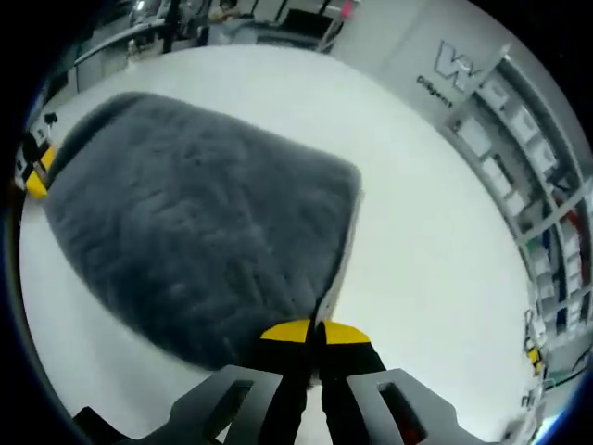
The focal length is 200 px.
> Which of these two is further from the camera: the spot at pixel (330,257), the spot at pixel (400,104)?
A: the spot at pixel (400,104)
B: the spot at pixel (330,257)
A
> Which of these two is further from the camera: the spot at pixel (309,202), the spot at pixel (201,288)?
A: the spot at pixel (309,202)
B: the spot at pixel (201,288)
A
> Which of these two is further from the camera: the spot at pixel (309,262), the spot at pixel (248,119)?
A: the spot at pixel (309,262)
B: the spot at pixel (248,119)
B
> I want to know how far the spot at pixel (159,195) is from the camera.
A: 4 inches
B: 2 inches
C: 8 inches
A
